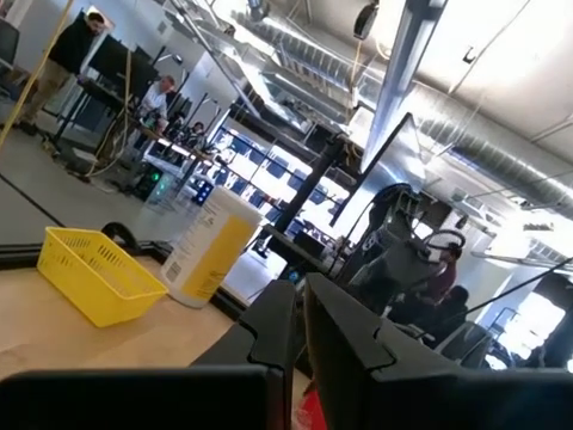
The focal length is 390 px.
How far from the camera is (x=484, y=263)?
4.416m

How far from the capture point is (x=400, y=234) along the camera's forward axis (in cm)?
60.5

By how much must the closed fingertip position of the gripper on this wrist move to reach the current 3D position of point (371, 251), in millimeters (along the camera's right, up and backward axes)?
(121, -33, -466)

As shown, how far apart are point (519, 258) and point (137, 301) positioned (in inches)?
185.43

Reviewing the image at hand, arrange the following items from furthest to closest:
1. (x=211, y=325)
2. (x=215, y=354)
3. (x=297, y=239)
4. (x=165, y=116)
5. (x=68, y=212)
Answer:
1. (x=165, y=116)
2. (x=68, y=212)
3. (x=297, y=239)
4. (x=211, y=325)
5. (x=215, y=354)

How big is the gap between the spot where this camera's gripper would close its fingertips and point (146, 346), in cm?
44.8

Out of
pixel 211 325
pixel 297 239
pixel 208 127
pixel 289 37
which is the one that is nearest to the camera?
pixel 211 325

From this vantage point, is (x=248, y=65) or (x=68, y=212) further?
(x=248, y=65)

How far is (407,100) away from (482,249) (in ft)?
6.378

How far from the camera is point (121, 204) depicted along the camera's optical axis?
3835 millimetres

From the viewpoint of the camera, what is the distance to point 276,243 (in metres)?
1.355

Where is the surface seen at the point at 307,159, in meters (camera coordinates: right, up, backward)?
(0.233, 0.643, -4.527)

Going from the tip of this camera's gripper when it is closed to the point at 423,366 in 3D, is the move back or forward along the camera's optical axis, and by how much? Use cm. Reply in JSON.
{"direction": "back", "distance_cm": 5.1}

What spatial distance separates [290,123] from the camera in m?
4.747

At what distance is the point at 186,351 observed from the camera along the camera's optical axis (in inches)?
21.42

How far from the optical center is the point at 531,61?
9.392 feet

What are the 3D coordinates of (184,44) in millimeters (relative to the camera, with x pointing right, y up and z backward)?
(-1224, 2032, -4547)

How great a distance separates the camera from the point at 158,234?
141.74 inches

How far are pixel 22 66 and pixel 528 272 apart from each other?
18.871 feet

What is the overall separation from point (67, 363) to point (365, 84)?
3963mm

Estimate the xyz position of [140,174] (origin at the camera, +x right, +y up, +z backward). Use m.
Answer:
(-1.630, 0.444, -4.202)

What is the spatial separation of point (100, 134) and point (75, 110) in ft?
1.118

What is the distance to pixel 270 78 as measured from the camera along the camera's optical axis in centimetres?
471.0

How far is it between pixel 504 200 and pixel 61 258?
469.3cm

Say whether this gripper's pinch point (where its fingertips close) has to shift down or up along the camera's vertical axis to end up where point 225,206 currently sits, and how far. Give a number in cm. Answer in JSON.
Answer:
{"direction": "up", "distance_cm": 3.6}

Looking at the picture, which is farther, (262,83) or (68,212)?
(262,83)

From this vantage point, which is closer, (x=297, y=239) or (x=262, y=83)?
(x=297, y=239)
